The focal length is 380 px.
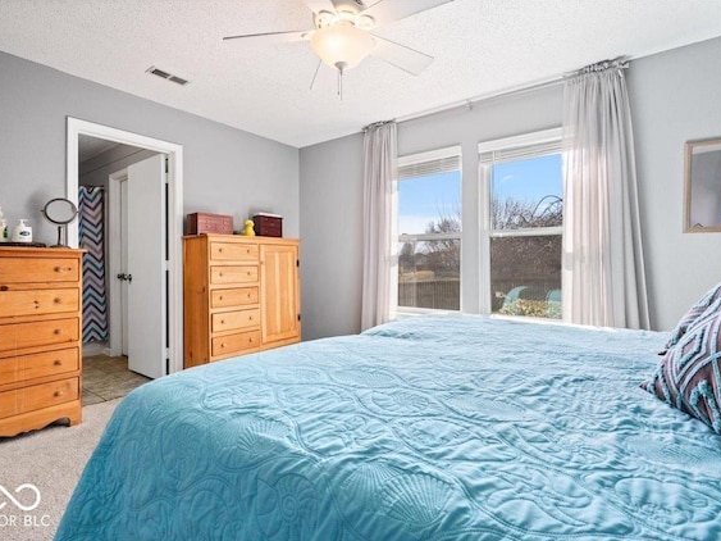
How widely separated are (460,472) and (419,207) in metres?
3.50

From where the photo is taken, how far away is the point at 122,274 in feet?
14.3

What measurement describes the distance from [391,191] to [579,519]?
3599mm

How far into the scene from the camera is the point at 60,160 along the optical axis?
291 centimetres

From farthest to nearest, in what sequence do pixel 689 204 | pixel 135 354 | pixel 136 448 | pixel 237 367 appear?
pixel 135 354 → pixel 689 204 → pixel 237 367 → pixel 136 448

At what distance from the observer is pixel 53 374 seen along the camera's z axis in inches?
98.7

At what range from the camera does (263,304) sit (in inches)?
151

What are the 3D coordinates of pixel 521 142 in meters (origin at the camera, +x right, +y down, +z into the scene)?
(1.37, -1.08, 3.24)

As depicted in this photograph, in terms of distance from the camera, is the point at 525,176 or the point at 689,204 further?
the point at 525,176

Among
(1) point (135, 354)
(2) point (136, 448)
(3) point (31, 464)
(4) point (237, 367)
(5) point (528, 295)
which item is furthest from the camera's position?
(1) point (135, 354)

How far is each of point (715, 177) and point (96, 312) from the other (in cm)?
614

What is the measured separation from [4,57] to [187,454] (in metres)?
3.32

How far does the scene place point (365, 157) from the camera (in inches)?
162

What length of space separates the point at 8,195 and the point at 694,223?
15.3 ft

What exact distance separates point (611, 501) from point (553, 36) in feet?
9.19

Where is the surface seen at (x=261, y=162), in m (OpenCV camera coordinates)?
(-1.14, -1.25, 4.40)

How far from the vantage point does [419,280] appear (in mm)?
3970

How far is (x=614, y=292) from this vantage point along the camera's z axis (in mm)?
2714

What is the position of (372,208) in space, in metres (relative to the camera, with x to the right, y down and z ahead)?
(0.12, -0.65, 4.02)

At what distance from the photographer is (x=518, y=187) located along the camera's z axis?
133 inches

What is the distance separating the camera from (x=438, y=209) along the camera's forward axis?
3821 millimetres

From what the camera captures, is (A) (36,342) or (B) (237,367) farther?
(A) (36,342)

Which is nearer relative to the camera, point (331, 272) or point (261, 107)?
point (261, 107)
